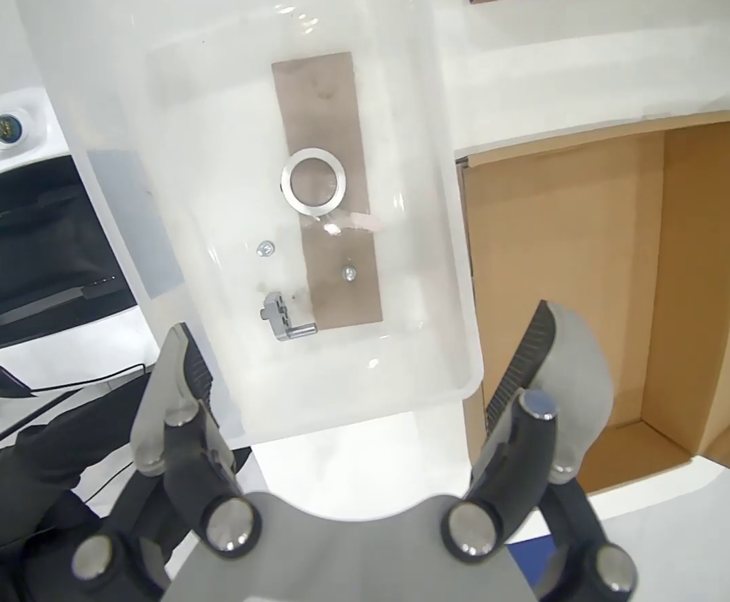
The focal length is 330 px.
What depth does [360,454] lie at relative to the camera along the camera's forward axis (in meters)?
0.354

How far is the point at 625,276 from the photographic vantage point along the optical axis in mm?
311

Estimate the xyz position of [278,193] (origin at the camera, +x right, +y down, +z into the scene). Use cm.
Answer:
(-6.6, -8.7, 26.0)

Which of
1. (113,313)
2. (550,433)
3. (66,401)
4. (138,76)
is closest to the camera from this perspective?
(550,433)

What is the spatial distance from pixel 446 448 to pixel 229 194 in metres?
0.337

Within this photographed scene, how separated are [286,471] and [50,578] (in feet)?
2.581

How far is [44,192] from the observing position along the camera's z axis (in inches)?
22.06

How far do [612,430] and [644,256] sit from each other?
7.65 inches

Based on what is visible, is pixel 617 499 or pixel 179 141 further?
pixel 617 499

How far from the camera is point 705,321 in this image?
0.937 ft

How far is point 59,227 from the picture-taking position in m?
0.585

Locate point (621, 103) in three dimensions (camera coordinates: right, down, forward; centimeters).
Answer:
(21.0, -16.0, 26.4)

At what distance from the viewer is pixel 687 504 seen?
147.3cm

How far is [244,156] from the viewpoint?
247 mm

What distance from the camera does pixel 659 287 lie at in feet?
1.039

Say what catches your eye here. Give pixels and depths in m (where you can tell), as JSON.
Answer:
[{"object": "metal ring", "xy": [313, 181]}, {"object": "metal bracket", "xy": [284, 318], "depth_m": 0.280}, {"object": "clear plastic bin", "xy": [103, 130]}, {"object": "brown strip", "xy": [327, 130], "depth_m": 0.249}]

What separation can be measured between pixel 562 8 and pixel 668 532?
228.6 centimetres

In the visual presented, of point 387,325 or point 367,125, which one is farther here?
point 387,325
